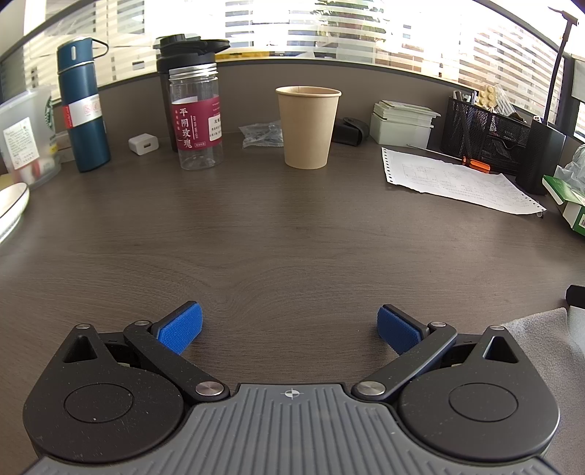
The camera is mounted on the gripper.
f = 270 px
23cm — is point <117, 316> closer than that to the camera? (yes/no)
yes

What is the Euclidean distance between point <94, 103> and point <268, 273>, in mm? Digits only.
400

